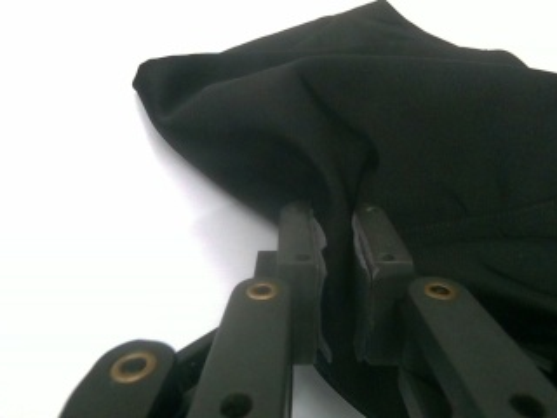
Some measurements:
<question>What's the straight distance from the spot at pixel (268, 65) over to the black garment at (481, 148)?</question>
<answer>About 8.9 cm.</answer>
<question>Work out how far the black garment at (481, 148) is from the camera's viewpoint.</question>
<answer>Its depth is about 13.2 cm.</answer>
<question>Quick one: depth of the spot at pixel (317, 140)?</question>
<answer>It's 12.2 cm away.</answer>
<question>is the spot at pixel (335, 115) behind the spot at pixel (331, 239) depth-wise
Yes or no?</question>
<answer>Yes</answer>
